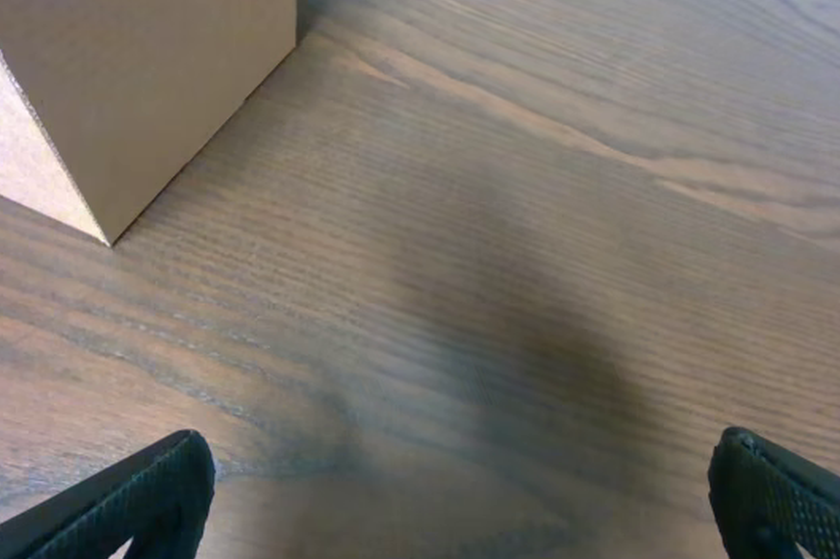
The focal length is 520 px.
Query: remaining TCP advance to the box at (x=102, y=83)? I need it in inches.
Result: roughly 3.5 in
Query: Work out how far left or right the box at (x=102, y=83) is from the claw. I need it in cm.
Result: left: 10.5 cm
